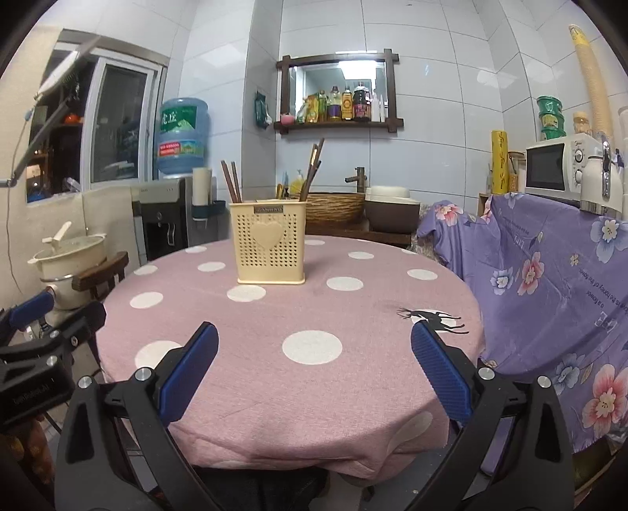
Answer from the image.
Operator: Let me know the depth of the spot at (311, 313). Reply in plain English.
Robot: In camera coordinates, the spot at (311, 313) has a depth of 0.352 m.
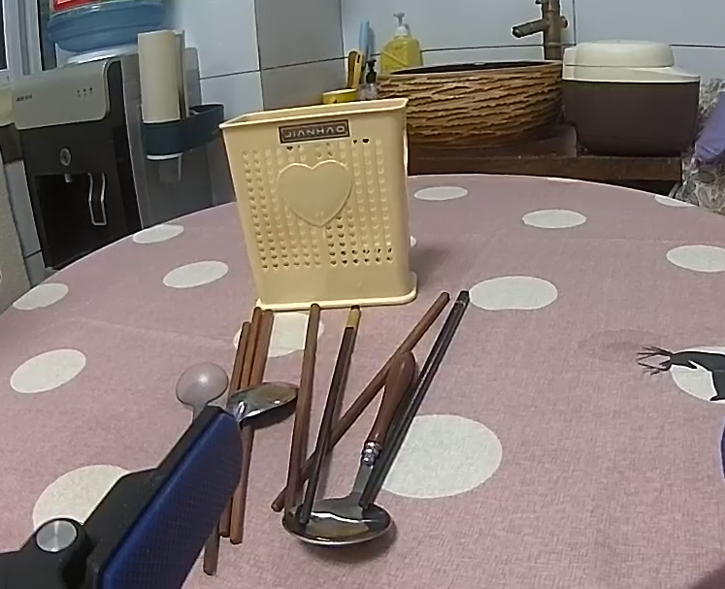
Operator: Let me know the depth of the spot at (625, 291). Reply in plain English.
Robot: In camera coordinates, the spot at (625, 291) has a depth of 0.439 m.
